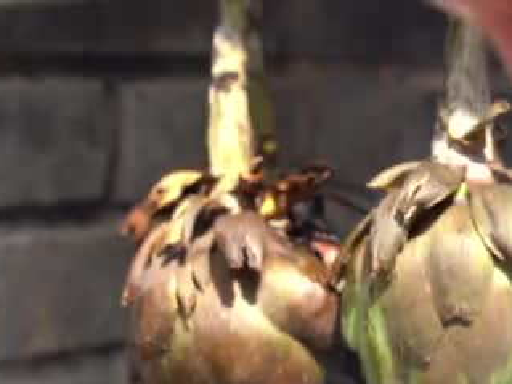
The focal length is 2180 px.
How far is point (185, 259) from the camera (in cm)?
76.0
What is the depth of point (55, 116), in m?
0.888
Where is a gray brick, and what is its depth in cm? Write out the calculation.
Location: (302, 116)
Opposite edges: (122, 135), (430, 110)
Size in pixels = sqrt((430 - 122)**2 + (135 - 110)**2) = 309 px
True size ~ 13.1 cm
Distance = focal length * true size / size in pixels = 2180 * 13.1 / 309 = 92.4 cm
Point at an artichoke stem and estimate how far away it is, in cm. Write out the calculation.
Location: (464, 98)
Opposite edges: (463, 164), (466, 21)
Size in pixels = sqrt((466 - 463)**2 + (164 - 21)**2) = 143 px
True size ~ 4.9 cm
Distance = focal length * true size / size in pixels = 2180 * 4.9 / 143 = 74.7 cm
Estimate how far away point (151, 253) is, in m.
0.774
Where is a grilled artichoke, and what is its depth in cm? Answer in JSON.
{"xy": [464, 273], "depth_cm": 70.6}
